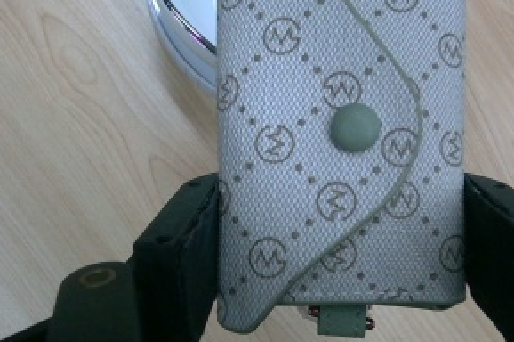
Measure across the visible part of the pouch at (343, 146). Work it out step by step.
Physical span ≈ 5.4 cm
Edge pixels: (221, 146), (461, 146)
Span in the image = 461 − 221 = 240 px
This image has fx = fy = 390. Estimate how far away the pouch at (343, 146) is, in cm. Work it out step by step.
Distance = focal length × physical span ÷ span in the image = 390 × 5.4 ÷ 240 = 8.8 cm
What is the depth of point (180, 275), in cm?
6.7
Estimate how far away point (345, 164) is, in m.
0.08
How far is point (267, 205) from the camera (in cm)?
8.4
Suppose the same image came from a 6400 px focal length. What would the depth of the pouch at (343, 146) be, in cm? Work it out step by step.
Distance = focal length × physical span ÷ span in the image = 6400 × 5.4 ÷ 240 = 144.0 cm
